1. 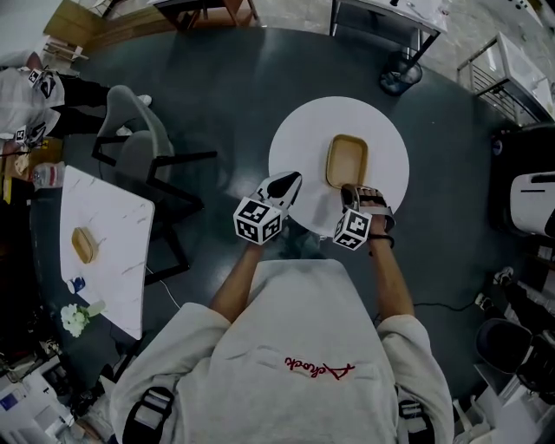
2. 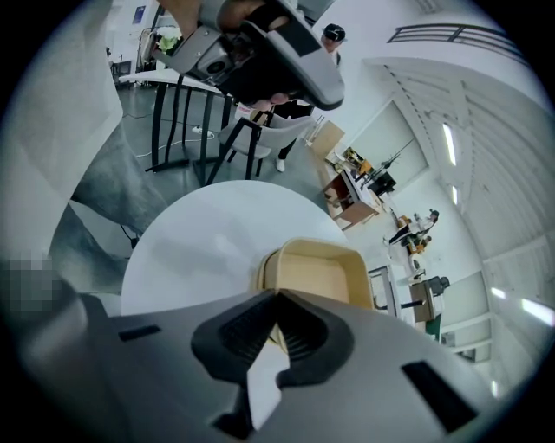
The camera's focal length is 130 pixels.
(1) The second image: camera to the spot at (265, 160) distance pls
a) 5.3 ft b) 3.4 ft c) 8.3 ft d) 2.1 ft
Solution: a
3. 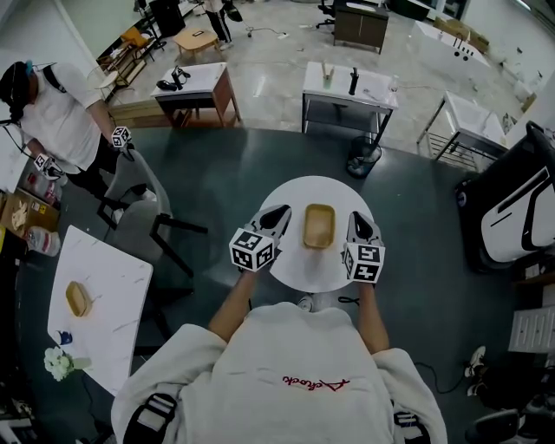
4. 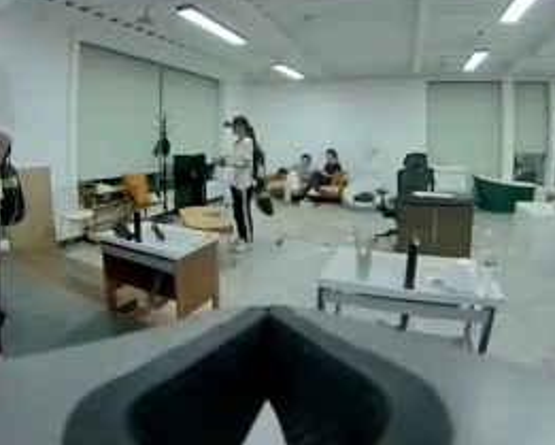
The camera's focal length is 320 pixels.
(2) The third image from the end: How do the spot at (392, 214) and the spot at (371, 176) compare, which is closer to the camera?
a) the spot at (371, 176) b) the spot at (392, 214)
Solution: a
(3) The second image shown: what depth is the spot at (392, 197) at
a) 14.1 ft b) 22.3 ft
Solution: a
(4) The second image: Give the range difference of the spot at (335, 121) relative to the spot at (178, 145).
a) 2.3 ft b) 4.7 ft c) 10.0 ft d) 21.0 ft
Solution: b
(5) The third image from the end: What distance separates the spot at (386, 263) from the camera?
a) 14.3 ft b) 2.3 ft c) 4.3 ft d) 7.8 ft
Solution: d
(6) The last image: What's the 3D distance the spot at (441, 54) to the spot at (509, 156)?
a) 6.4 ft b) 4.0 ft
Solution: a
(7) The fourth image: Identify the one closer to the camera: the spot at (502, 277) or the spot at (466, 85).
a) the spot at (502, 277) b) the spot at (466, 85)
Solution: a
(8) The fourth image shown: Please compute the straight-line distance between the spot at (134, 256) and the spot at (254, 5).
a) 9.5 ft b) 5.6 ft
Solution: a
